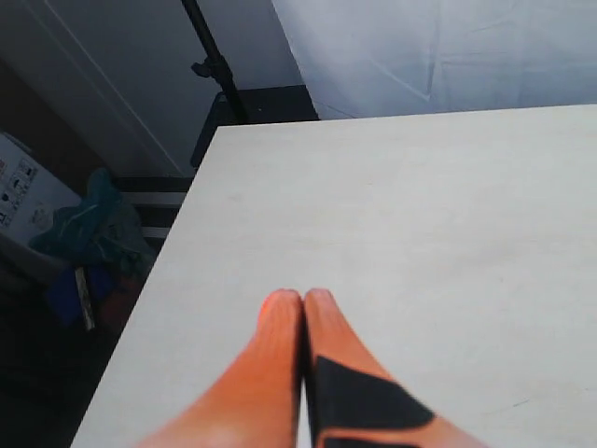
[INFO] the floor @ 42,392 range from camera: 104.1 cm
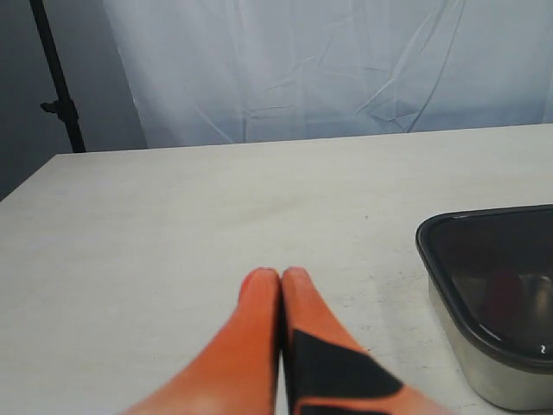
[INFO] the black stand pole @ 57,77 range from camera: 73.3 cm
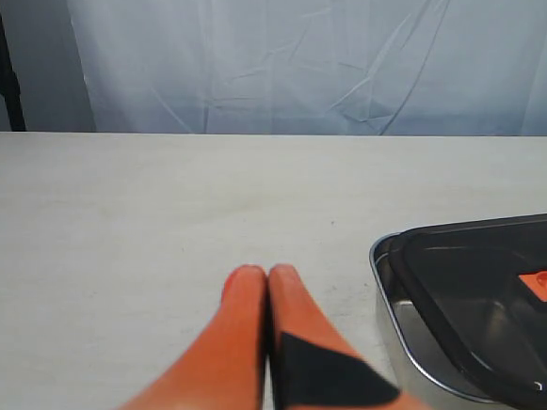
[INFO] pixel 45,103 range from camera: 77.7 cm
